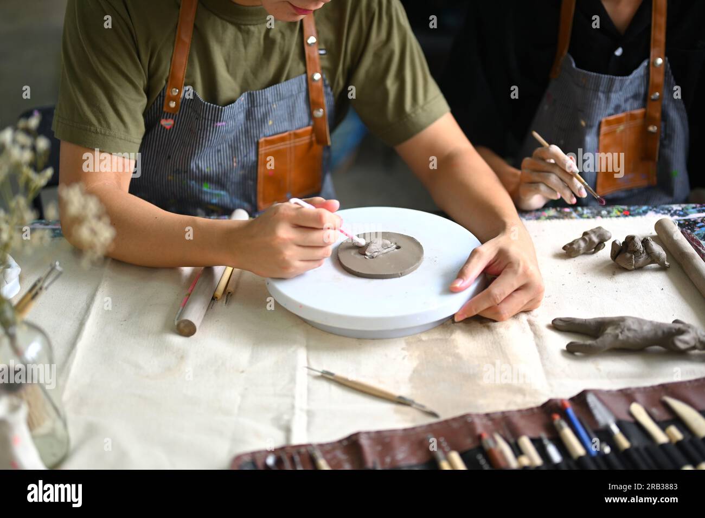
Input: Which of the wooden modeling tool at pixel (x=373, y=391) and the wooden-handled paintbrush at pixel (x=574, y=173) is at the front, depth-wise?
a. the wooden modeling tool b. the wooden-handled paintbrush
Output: a.
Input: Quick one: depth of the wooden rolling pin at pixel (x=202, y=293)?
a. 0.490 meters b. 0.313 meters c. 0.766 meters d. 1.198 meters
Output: d.
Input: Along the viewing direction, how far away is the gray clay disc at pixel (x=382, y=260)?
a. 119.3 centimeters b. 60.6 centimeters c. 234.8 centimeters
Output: a.
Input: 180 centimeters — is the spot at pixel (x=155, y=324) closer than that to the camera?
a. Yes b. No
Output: a.
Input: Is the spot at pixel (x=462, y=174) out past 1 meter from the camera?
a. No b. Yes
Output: b.
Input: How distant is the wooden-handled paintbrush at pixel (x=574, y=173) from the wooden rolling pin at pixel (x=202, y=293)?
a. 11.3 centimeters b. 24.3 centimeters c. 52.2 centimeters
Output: c.
